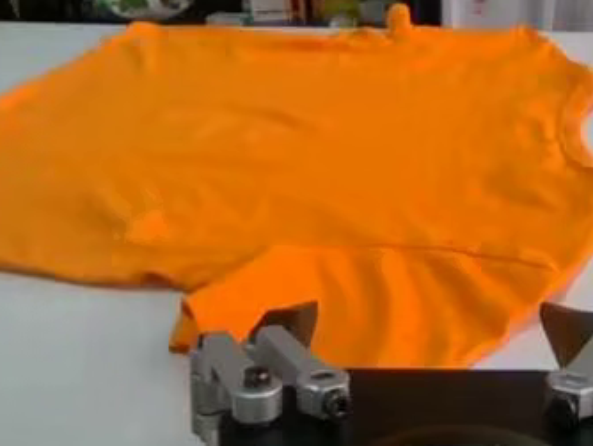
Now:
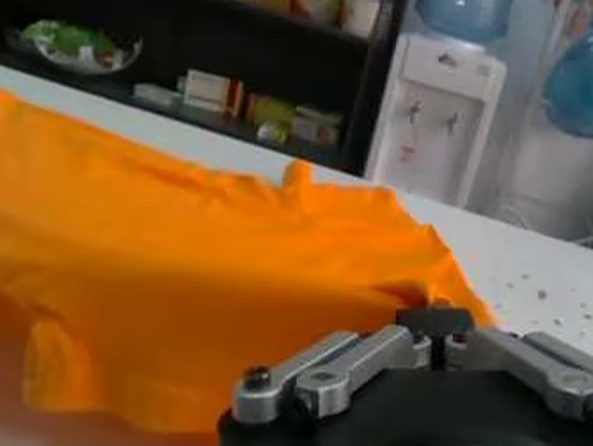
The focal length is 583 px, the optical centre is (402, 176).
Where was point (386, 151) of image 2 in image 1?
[458, 9]
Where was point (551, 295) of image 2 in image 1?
out of view
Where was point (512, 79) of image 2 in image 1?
out of view
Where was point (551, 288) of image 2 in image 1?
out of view
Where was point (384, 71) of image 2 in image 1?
out of view
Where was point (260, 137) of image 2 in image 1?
hidden
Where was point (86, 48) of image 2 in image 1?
out of view
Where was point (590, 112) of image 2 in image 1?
out of view
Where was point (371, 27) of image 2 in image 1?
out of view
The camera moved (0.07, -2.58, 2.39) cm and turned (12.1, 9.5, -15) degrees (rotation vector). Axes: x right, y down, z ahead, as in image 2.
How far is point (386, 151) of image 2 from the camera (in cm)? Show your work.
Same point in image 1: (458, 9)
Lens distortion: small
Without the rotation = (458, 9) rotated by (-12.1, -9.5, 15) degrees = (386, 143)
Parallax in y = 143 - 151 = -8 px, too small to triangulate
Depth by eye: about 163.8 cm
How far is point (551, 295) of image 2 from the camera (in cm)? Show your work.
Same point in image 1: out of view, so can't triangulate
Depth by eye: about 51.5 cm
